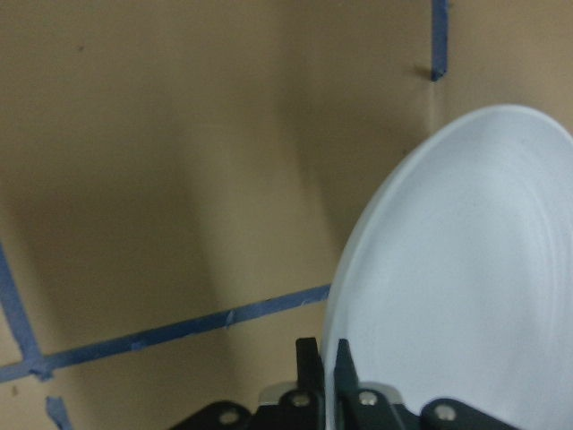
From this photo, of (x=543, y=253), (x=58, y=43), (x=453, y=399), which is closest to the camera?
(x=453, y=399)

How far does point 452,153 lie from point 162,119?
0.148 m

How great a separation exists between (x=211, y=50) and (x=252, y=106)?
3.5cm

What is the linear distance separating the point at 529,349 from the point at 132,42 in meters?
0.268

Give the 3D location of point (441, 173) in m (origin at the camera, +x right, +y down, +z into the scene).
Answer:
(0.066, -0.018, 0.188)

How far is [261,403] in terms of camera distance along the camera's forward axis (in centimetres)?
11.2

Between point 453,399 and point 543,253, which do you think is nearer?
point 453,399

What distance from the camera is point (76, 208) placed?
0.229 m

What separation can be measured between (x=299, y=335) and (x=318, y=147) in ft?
0.432

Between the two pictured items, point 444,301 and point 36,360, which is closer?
point 444,301

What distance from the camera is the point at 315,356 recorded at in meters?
0.141

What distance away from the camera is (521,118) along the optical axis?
0.194 metres

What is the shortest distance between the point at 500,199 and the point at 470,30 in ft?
0.362

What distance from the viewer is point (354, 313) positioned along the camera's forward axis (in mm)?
180

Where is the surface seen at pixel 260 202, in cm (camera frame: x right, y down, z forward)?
(-2.0, -0.7, 25.3)

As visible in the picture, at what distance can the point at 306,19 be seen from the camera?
225mm

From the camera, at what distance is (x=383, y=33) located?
23.7 cm

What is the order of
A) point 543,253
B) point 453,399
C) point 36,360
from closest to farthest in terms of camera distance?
point 453,399 < point 543,253 < point 36,360

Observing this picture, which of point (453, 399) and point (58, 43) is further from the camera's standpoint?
point (58, 43)

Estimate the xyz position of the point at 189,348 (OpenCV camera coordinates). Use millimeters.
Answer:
(-68, 88, 274)

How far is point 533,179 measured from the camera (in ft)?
0.691

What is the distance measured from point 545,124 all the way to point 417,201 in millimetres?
77

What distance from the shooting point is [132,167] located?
0.750ft
